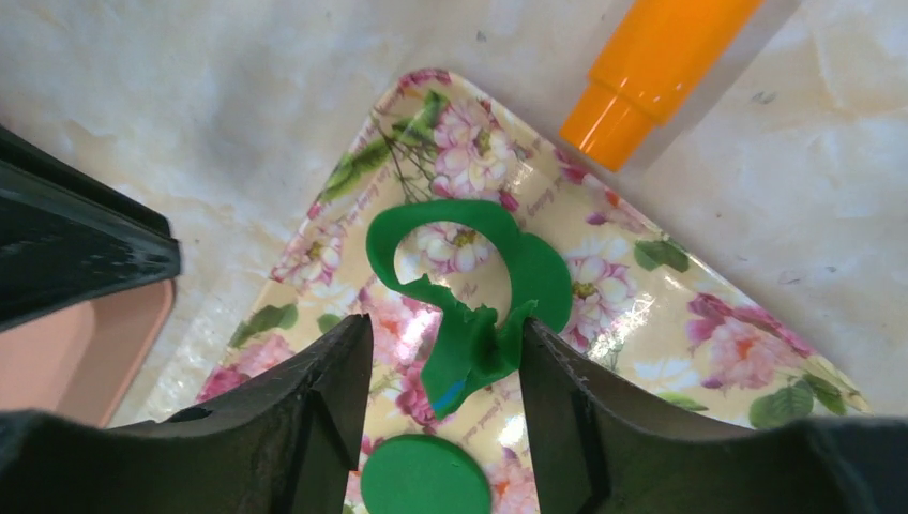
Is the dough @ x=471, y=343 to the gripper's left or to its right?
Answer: right
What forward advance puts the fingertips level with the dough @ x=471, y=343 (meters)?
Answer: 0.007
